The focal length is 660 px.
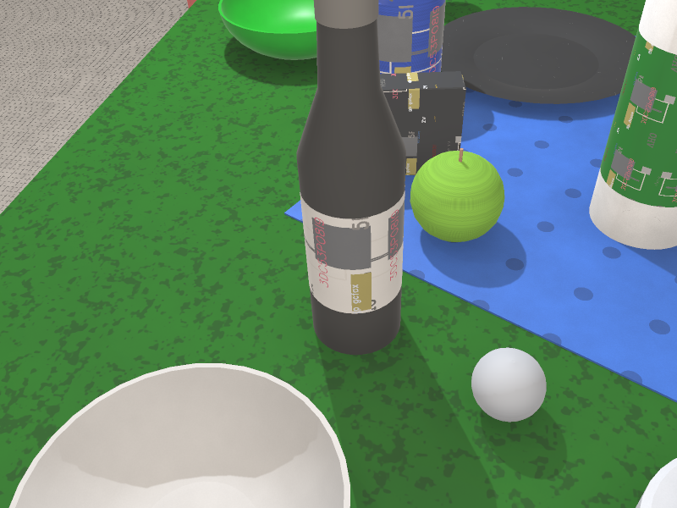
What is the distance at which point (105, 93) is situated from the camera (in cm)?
250.9

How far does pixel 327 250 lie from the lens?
37.6cm

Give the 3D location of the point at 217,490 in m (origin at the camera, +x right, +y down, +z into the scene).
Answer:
(-0.066, 0.129, 0.362)

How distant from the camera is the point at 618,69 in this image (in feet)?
2.23

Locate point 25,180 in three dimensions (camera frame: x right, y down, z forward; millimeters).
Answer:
(-994, -233, 2105)

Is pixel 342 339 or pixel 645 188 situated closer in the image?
pixel 342 339

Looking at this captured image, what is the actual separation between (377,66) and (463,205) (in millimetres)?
167

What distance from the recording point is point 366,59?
313 mm

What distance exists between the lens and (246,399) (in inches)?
14.59

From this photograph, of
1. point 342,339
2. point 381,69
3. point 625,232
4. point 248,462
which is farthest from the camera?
point 381,69

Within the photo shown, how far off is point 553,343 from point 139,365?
10.71 inches

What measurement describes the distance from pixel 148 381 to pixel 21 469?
95mm

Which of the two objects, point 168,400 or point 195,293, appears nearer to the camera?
point 168,400

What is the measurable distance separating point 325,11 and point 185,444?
24.4 cm

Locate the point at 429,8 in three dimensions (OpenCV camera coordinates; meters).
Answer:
(0.080, -0.217, 0.584)

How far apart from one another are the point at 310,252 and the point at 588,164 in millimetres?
307

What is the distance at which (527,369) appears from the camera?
1.210ft

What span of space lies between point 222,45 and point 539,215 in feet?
1.48

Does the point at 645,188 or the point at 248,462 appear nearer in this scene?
the point at 248,462

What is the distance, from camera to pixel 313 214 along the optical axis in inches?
14.39

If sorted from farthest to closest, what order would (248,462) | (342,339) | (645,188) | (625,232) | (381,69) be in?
1. (381,69)
2. (625,232)
3. (645,188)
4. (342,339)
5. (248,462)

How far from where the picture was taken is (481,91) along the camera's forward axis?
2.119 ft

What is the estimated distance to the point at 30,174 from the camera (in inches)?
83.79
